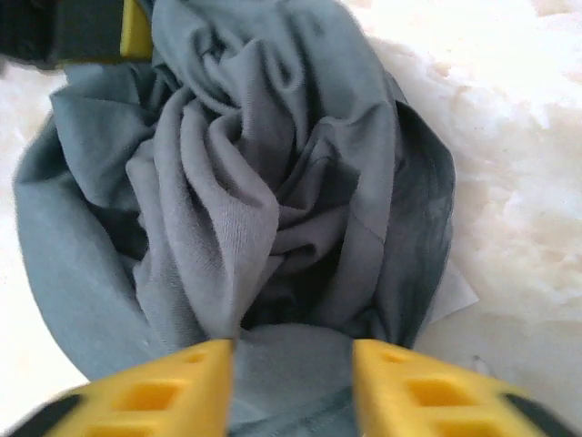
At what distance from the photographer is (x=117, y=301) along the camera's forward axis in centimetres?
13.9

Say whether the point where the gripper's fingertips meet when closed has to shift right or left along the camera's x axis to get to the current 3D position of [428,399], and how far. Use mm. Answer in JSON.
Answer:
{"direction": "right", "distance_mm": 27}

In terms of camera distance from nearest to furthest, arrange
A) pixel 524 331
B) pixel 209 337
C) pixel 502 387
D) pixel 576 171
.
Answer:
pixel 502 387 → pixel 209 337 → pixel 524 331 → pixel 576 171

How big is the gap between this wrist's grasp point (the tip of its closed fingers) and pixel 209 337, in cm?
2.8

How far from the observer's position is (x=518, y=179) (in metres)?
0.196

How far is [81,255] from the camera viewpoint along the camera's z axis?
15.3 cm

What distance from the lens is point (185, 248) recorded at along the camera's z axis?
107 mm

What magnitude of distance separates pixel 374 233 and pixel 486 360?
8.1 cm

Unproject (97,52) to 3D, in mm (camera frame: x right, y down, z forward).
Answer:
(-107, -94, 196)

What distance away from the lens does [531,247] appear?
7.10 inches

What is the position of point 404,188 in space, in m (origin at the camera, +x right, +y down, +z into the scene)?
(0.063, -0.019, 0.198)

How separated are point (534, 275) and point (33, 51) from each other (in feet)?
0.910

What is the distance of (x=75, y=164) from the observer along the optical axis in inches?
6.82

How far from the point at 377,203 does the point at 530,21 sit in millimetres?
197

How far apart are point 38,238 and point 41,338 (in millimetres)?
103

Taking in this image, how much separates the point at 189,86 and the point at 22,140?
0.817 ft

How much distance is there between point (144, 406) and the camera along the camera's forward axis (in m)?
0.072

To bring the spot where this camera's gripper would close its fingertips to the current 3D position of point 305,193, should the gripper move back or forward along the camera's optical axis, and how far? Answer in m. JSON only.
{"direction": "forward", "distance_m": 0.068}

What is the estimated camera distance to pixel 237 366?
0.365 ft

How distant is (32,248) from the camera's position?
0.165 meters

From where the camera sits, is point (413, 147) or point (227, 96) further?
point (413, 147)

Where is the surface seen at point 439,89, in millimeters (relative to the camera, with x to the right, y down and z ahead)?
(97, -87, 233)

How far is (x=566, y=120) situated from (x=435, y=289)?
0.429ft

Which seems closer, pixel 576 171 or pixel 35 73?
pixel 576 171

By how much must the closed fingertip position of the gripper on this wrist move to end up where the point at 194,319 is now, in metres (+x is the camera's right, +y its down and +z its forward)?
(-0.030, -0.006, 0.014)

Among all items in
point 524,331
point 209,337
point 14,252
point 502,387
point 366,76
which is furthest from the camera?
point 14,252
